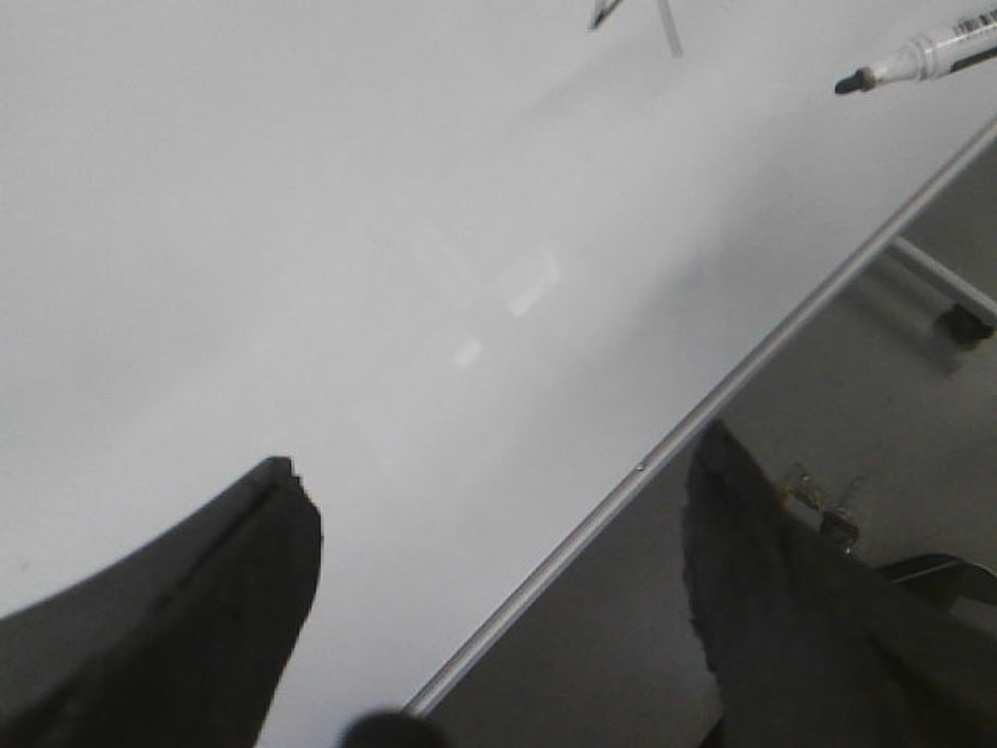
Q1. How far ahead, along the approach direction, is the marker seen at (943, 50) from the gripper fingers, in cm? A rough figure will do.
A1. Roughly 14 centimeters.

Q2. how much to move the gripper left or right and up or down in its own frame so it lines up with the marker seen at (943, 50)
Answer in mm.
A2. Right by 132 millimeters and up by 72 millimeters.

